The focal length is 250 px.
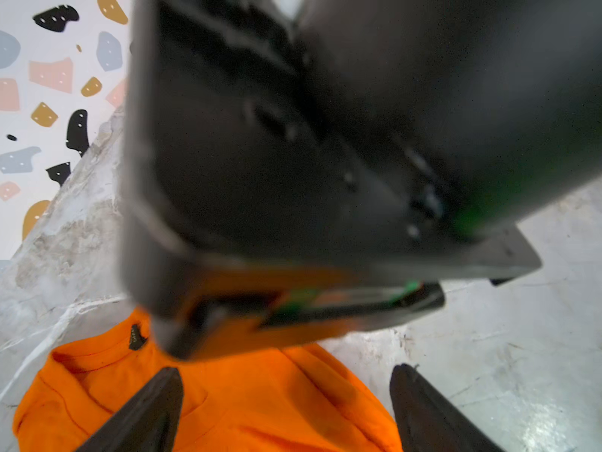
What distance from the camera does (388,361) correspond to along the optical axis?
0.172m

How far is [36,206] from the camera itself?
11.49 inches

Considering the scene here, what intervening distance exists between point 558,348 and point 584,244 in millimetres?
70

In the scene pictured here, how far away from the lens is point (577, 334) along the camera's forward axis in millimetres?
165

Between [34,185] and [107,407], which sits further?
[34,185]

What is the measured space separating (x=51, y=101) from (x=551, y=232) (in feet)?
1.627

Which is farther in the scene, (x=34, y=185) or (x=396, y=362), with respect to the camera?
(x=34, y=185)

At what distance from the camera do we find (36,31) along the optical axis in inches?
10.17

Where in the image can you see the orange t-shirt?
(243,399)

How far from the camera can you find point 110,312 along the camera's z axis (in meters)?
0.211

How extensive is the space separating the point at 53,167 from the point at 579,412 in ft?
1.698

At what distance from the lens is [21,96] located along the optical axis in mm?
260

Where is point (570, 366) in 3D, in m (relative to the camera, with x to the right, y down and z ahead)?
(0.164, 0.080, 0.159)

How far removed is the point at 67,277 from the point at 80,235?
40mm

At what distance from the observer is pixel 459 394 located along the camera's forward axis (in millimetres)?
161

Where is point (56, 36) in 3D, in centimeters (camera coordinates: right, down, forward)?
(-27.2, -19.6, 27.2)

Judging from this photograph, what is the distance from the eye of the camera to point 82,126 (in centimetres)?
31.3
